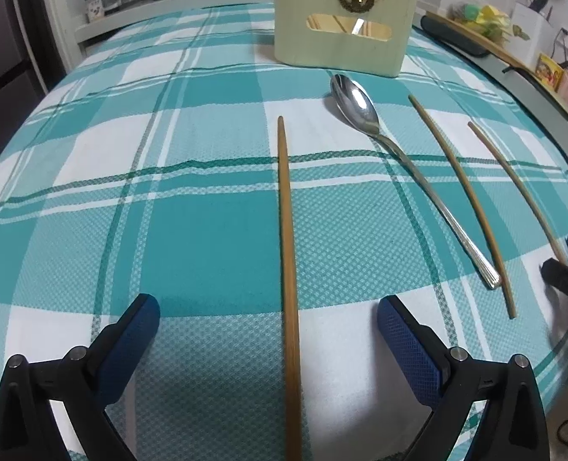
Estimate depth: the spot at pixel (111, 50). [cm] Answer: Its depth is about 33.5 cm.
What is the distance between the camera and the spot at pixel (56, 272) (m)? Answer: Somewhere near 0.106 m.
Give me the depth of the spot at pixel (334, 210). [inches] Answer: 5.5 in.
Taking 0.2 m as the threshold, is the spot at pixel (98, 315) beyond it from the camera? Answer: no
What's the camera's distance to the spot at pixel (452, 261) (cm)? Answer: The spot at pixel (452, 261) sits about 12.5 cm away.
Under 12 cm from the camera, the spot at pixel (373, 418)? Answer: yes
